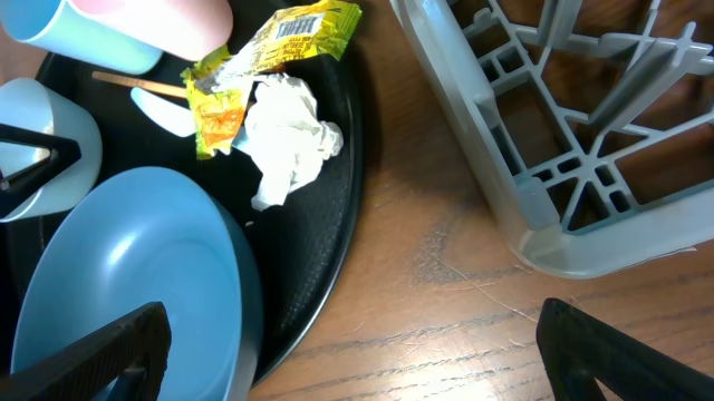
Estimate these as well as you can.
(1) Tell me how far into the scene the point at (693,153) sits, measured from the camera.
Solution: Measured from the camera, the point at (693,153) is 17.1 centimetres away.
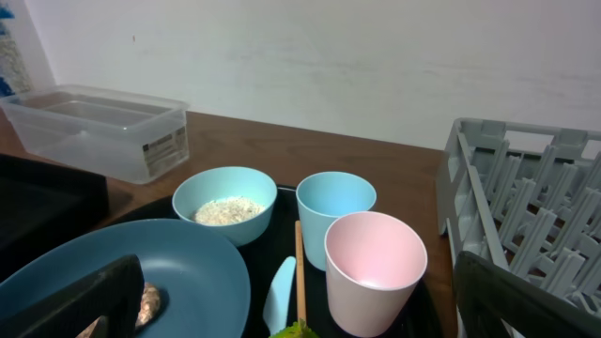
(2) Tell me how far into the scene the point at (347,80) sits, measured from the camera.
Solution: Measured from the camera, the point at (347,80) is 58.2 centimetres away.
